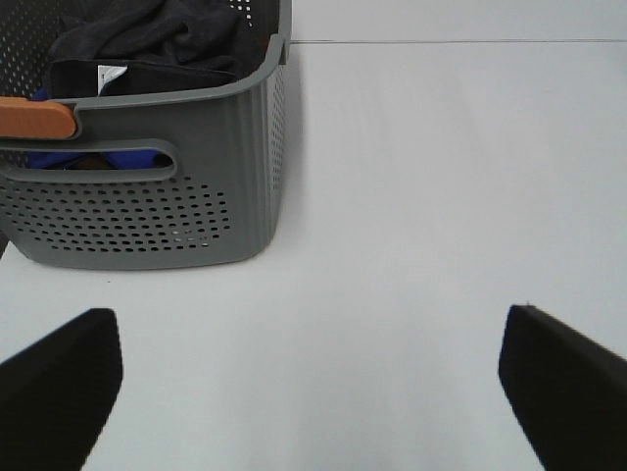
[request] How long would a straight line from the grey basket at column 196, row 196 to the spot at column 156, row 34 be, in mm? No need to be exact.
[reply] 215 mm
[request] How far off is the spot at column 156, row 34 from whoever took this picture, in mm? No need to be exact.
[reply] 482 mm
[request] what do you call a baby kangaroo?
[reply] a baby kangaroo is called a joey.
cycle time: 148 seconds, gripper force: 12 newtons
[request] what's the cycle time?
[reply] 148 seconds
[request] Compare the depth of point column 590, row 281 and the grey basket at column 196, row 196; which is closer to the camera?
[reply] the grey basket at column 196, row 196
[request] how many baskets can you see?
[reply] there is one basket.
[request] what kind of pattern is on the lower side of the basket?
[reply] it has rows of small holes.
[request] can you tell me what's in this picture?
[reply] a grey plastic basket with dark fabric and something blue inside sits on a plain white surface, with two dark gripper fingers at the bottom corners.
